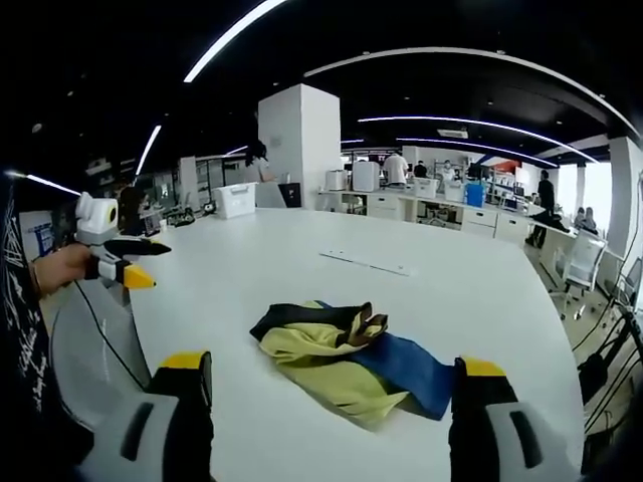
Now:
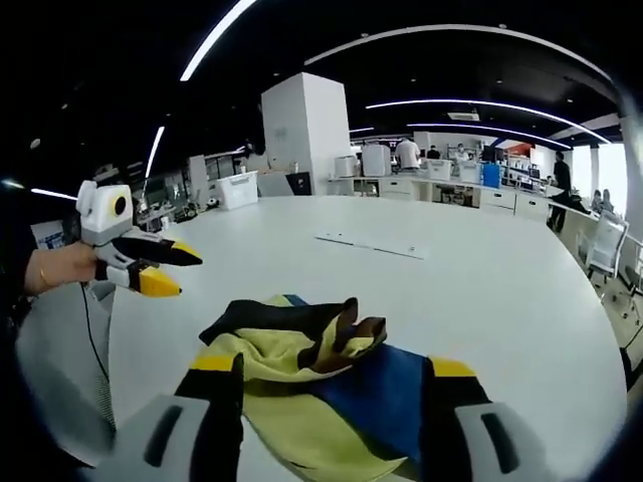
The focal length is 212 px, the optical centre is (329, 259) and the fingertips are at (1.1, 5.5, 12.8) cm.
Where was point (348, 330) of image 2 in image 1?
[366, 321]
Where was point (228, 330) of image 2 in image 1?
[277, 325]
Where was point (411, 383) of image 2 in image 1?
[404, 352]
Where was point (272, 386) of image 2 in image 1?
[318, 359]
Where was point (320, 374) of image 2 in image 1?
[354, 347]
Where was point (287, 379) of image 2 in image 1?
[332, 353]
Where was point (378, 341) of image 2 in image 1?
[384, 328]
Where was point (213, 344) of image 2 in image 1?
[270, 335]
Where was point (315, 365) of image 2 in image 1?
[348, 342]
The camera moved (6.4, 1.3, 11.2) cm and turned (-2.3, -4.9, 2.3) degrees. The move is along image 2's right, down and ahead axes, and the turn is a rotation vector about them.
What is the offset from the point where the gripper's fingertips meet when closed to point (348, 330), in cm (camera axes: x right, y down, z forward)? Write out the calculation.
Match in image 1: (366, 321)
Lens distortion: small
With the camera's turn undone = (366, 321) rotated by (2.3, 4.9, -2.3) degrees = (387, 311)
Parallax in x = 387 − 348 = 39 px
Pixels from centre = 387 − 329 = 58 px
Depth = (focal length × move right − pixels from centre × move ahead) ÷ parallax = (212 × 6.4 − 58 × 11.2) ÷ 39 = (1356.8 − 649.6) ÷ 39 = 707.2 ÷ 39 = 18.1 cm
Right of the camera ≈ 1.7 cm
Down from the camera ≈ 6.4 cm
From the fingertips = (right, down, depth) − fingertips = (1.7, 6.4, 18.1) − (1.1, 5.5, 12.8) = (0.6, 0.9, 5.3) cm
Would closing now pinch that exact spot? no
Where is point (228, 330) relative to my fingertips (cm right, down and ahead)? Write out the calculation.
Match in image 1: (277, 325)
Lens distortion: too large to triangulate
Depth ≈ 21.4 cm
Right of the camera ≈ -11.6 cm
Down from the camera ≈ 8.2 cm
From the fingertips = (right, down, depth) − fingertips = (-11.6, 8.2, 21.4) − (1.1, 5.5, 12.8) = (-12.7, 2.7, 8.6) cm
Would closing now pinch that exact spot? no
